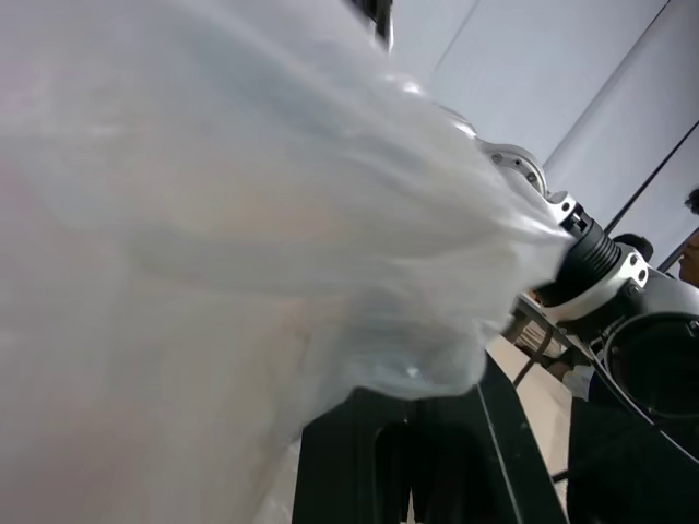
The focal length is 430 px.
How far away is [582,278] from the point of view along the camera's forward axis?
9.40 inches

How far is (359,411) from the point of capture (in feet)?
0.212

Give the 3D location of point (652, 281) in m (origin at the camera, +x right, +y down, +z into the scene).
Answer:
(0.171, 0.010, 0.240)

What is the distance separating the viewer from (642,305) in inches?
9.14

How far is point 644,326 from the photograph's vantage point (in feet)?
0.750

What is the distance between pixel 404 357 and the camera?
0.070m

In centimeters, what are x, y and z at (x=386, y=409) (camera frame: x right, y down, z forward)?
(0.5, 2.2, 6.4)

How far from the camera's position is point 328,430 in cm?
6.3

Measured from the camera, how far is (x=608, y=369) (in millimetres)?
243

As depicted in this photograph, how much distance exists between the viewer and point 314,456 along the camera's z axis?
2.38 inches

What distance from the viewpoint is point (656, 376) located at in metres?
0.229

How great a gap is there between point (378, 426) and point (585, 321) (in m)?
0.224

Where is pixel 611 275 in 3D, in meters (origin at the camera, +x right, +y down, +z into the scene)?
(0.144, 0.007, 0.235)
